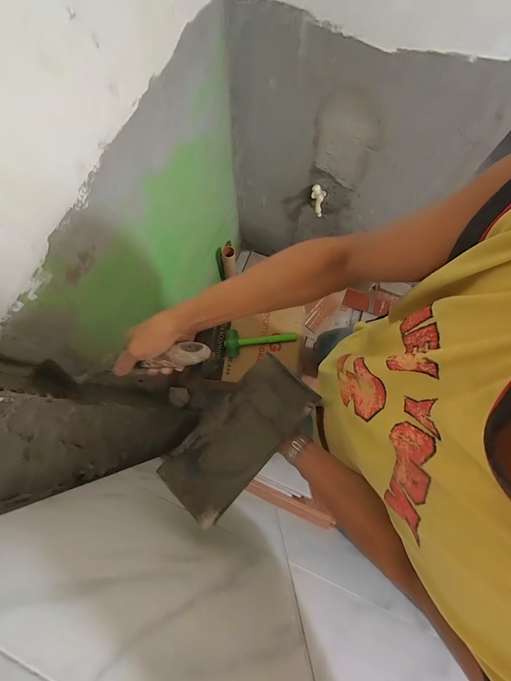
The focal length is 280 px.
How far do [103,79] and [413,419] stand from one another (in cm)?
69.0

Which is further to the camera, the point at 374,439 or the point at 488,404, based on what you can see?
the point at 374,439

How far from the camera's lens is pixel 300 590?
476 mm

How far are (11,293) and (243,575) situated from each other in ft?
1.986

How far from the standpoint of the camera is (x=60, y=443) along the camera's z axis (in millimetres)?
433

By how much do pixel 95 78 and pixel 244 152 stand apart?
694mm

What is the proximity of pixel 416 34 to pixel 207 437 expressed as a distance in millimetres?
930

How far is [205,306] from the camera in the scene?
0.402 metres

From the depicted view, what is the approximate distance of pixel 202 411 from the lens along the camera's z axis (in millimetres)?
1389

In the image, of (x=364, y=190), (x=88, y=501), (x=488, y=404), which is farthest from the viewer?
(x=364, y=190)

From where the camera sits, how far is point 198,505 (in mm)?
463

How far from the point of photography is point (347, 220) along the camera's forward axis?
3.607ft

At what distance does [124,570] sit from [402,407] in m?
0.381

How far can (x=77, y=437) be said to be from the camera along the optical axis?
0.467 metres

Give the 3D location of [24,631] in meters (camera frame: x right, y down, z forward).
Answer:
(-0.187, 0.236, 0.225)

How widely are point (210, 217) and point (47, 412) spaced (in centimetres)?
92.4

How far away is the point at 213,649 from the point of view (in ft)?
0.936

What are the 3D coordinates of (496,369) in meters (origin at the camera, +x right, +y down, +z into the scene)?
(0.157, 0.019, 0.181)

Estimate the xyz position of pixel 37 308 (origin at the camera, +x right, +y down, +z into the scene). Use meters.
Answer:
(-0.411, -0.059, 0.522)

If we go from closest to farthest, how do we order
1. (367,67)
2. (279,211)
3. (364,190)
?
(367,67) → (364,190) → (279,211)

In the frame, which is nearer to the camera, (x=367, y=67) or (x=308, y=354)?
(x=367, y=67)

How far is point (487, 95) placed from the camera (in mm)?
619

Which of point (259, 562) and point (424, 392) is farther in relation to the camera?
point (259, 562)
